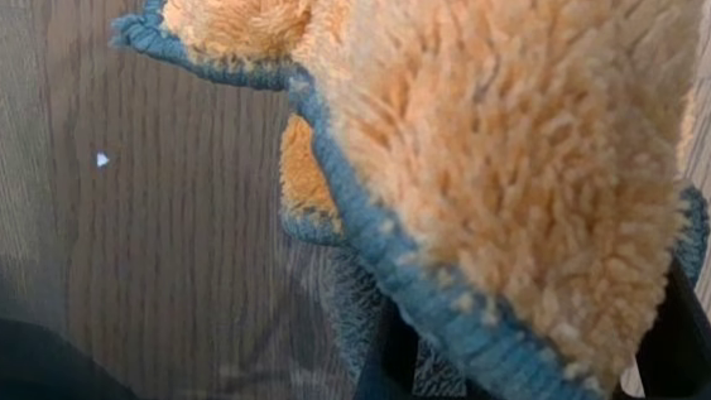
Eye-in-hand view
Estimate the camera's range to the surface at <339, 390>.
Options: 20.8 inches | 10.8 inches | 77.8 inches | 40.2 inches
20.8 inches
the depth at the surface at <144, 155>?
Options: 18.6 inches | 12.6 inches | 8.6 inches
18.6 inches
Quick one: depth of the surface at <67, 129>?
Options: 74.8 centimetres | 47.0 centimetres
47.0 centimetres
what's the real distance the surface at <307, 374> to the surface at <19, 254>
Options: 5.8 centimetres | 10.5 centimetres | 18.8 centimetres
18.8 centimetres
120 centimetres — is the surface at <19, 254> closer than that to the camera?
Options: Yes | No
Yes
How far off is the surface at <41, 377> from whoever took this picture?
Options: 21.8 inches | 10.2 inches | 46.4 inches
21.8 inches
